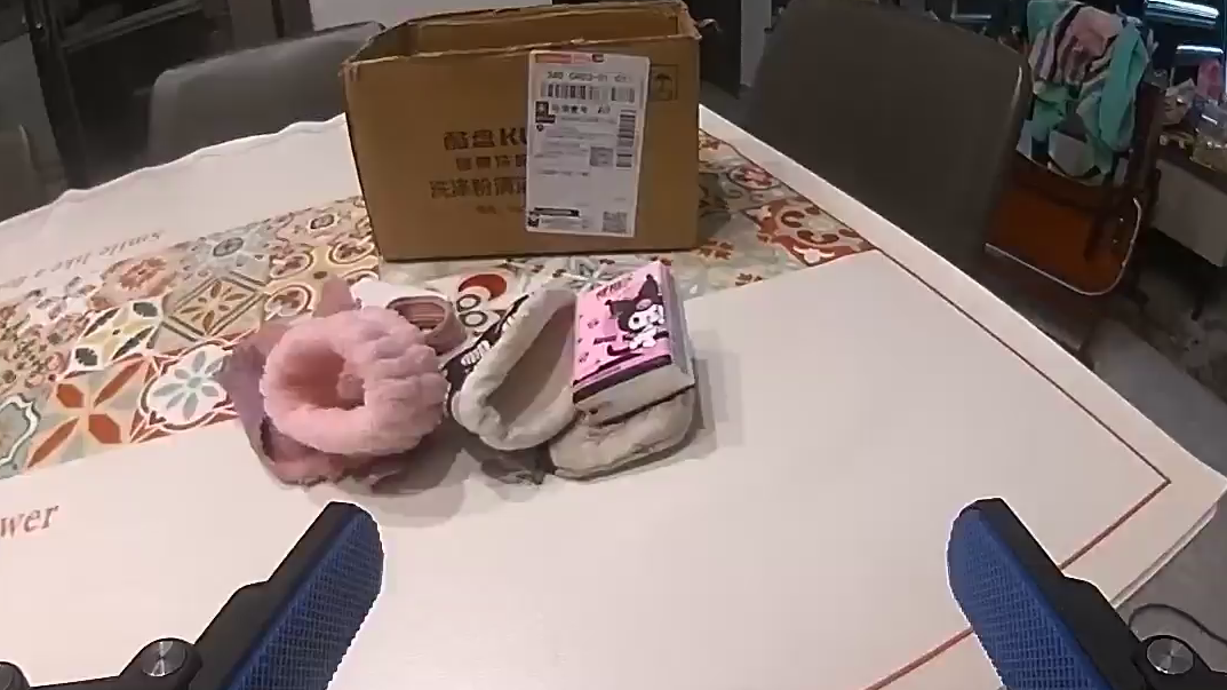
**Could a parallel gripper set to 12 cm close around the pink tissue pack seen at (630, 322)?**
yep

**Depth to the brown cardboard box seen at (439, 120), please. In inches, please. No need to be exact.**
around 17 in

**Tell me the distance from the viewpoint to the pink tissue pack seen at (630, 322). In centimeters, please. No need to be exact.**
around 33 cm

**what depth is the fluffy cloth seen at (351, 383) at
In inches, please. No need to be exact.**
around 12 in

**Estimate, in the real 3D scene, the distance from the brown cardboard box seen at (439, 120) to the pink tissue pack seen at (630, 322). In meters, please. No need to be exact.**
around 0.20 m

